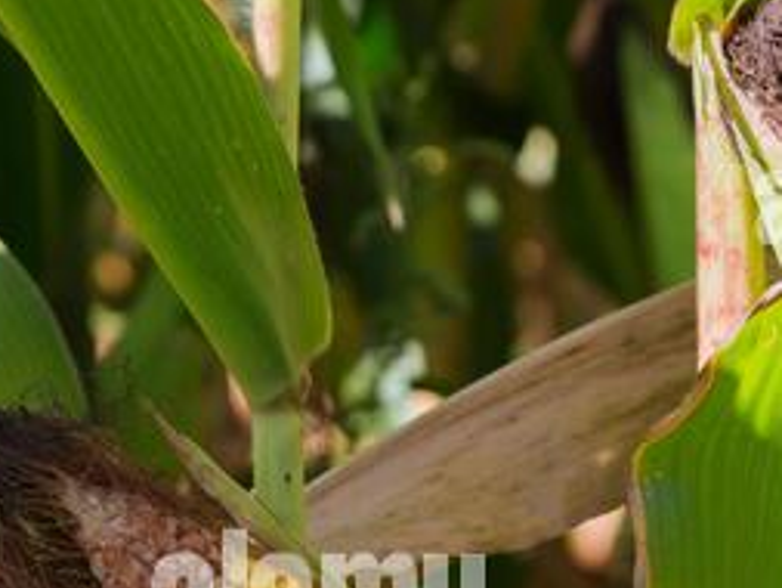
Prompt: Does the gap between the lens and the dried husk leaf near (x=517, y=444) exceed 1700 millimetres?
Response: no

Prompt: Does the gap between the lens and the spot at (x=381, y=385) exceed 2000 millimetres?
Response: no

Prompt: Does the gap between the lens and the spot at (x=486, y=261) exceed 820 millimetres?
Response: yes

Prompt: Does the gap between the lens and the spot at (x=576, y=174) exceed 670 millimetres?
Response: yes

Prompt: Does the gap between the lens and the spot at (x=282, y=78) exceed 1000 millimetres?
Response: no

Prompt: What is the direct line distance between the dried husk leaf near (x=517, y=444) and the spot at (x=381, y=385)?
Response: About 257 millimetres apart.

